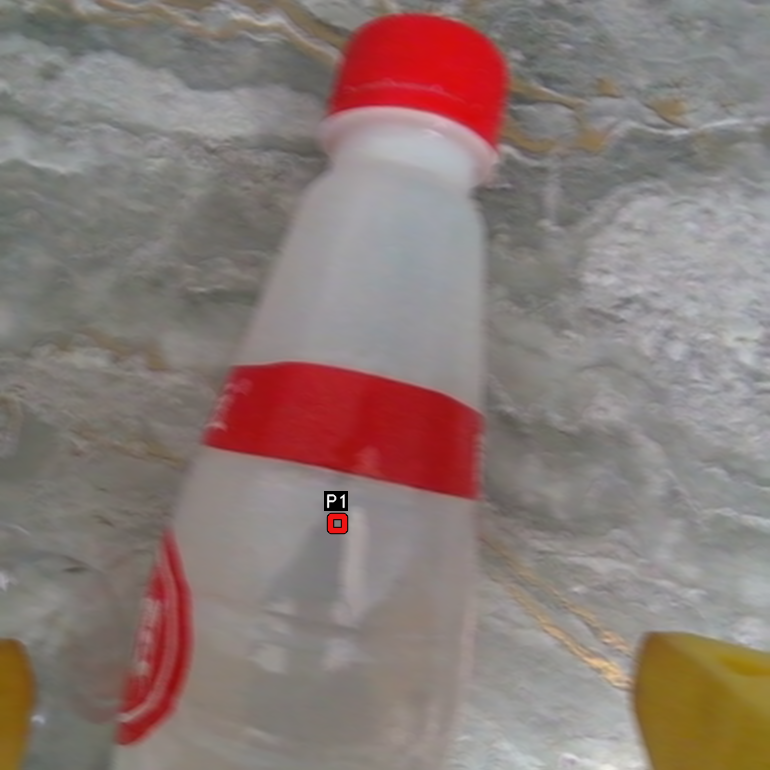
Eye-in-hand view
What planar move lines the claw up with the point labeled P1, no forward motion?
right 0.1 centimeters, up 1.9 centimeters

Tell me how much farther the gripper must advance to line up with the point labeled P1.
0.9 centimeters

